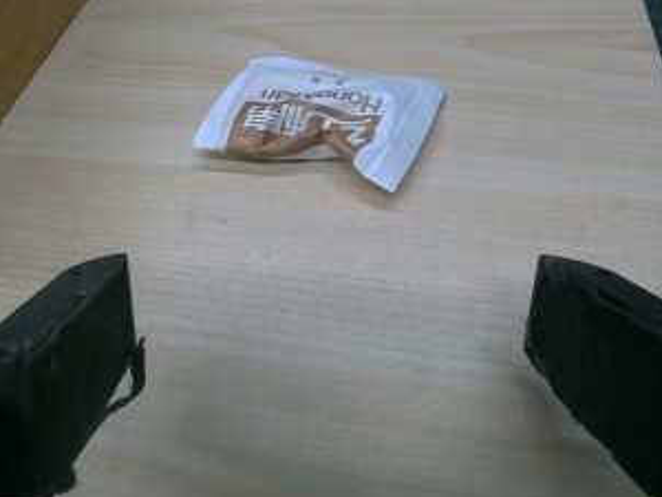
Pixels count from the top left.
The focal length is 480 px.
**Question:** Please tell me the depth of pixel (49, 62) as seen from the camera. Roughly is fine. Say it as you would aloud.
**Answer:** eighteen centimetres

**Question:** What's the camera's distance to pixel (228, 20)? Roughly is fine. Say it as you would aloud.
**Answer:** nineteen centimetres

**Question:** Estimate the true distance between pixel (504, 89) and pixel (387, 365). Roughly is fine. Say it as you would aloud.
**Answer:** ten centimetres

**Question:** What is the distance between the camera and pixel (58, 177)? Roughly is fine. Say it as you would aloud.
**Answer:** fifteen centimetres

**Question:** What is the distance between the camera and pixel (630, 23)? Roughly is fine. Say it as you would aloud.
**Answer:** seventeen centimetres

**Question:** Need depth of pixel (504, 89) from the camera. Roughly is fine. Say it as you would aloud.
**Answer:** sixteen centimetres

